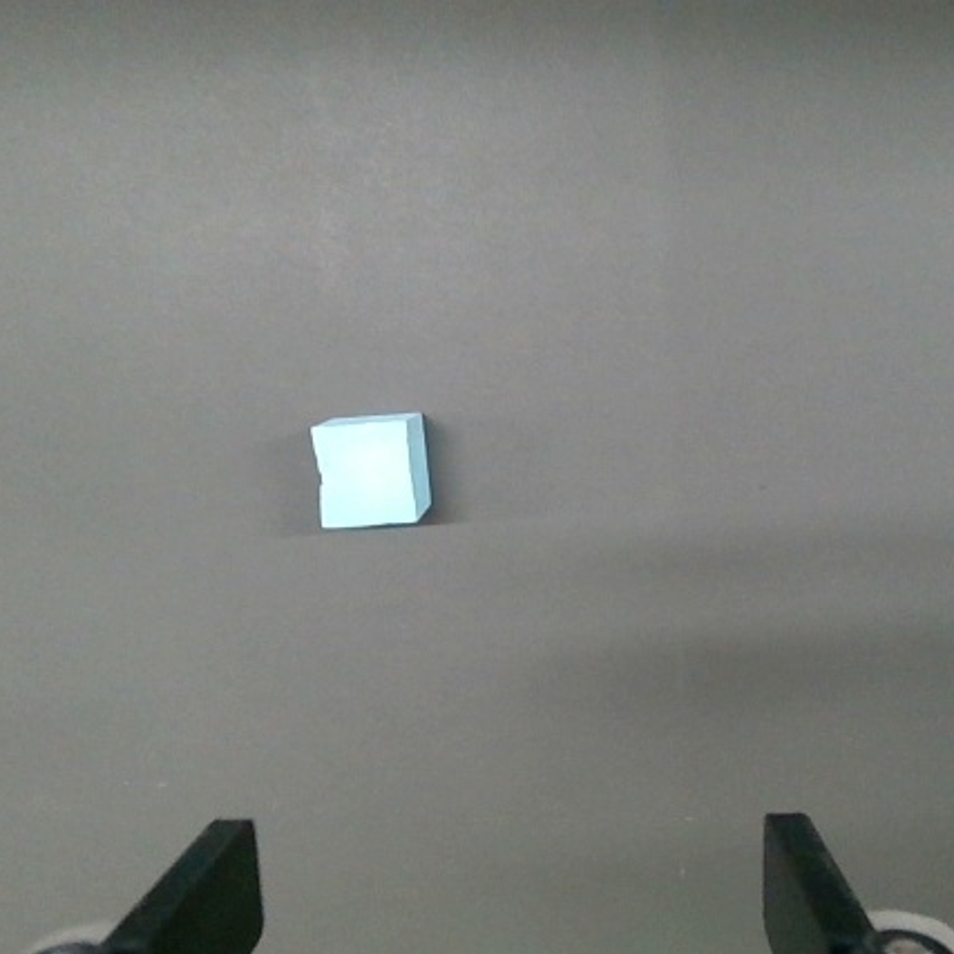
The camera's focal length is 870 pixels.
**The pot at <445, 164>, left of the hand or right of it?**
No pot in view

